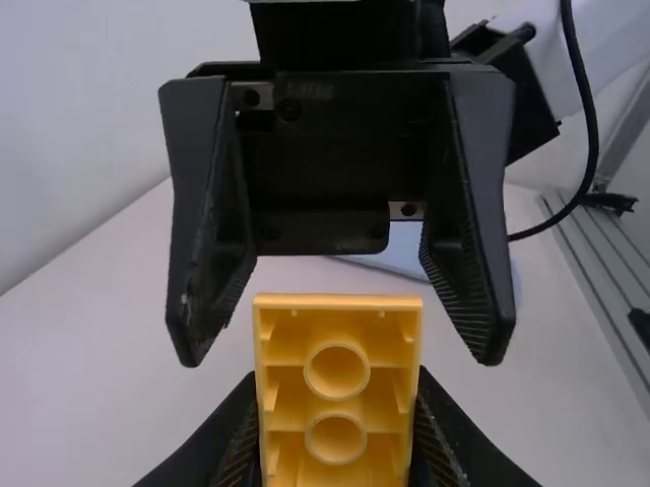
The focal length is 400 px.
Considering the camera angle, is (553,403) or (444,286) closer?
(444,286)

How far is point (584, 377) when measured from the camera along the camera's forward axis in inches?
17.48

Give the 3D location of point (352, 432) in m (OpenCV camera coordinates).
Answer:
(0.004, 0.039, 0.083)

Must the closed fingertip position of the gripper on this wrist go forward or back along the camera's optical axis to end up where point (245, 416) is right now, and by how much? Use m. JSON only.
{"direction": "back", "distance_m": 0.025}

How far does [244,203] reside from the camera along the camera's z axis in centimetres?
13.0

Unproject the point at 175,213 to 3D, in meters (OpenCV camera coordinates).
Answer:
(-0.035, -0.007, 0.087)

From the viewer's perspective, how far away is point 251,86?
12.4 centimetres

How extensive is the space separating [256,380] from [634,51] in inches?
9.61

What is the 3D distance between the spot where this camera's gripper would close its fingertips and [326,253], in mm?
69

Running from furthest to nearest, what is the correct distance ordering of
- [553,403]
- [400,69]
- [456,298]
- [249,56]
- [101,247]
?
[249,56] → [101,247] → [553,403] → [400,69] → [456,298]

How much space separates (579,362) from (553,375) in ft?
0.171

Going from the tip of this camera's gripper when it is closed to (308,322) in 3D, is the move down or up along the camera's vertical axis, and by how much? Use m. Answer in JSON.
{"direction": "up", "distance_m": 0.019}

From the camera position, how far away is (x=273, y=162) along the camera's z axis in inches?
5.41

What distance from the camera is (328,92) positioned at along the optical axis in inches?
4.81

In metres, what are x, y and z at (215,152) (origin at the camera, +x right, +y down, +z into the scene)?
(-0.029, -0.023, 0.097)

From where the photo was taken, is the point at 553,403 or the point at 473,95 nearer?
the point at 473,95

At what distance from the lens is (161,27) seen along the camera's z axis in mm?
555

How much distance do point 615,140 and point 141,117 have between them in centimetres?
87.3

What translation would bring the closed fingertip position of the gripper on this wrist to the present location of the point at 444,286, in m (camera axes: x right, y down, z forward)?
(0.031, -0.023, 0.018)

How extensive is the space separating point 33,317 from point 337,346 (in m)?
0.425

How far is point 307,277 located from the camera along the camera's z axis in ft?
1.643

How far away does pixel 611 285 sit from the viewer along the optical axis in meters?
0.570

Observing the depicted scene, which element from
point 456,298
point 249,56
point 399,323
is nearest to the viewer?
point 399,323

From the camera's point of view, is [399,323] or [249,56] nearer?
[399,323]

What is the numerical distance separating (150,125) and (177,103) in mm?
556

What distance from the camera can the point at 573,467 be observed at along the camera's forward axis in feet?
1.151

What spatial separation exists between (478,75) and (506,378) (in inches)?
15.31
